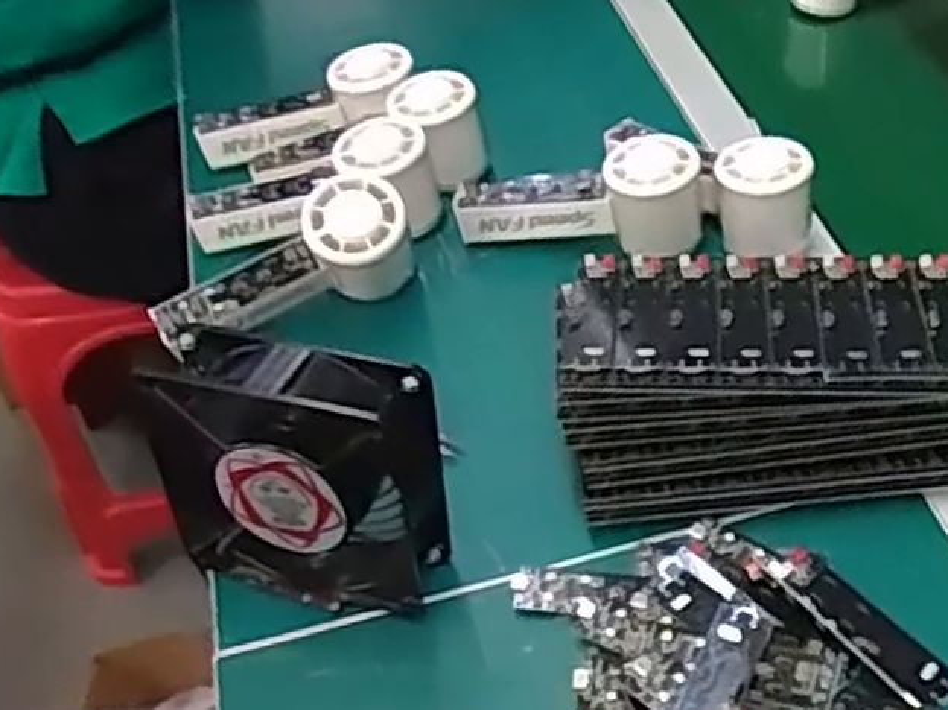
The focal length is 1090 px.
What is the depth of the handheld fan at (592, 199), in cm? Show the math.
Edges: (453, 196), (716, 194)
Real size: about 15.9 cm
Apparent size = sqrt((716 - 453)^2 + (196 - 194)^2) = 263 px
Distance = focal length * real size / apparent size = 1090 * 15.9 / 263 = 65.9 cm
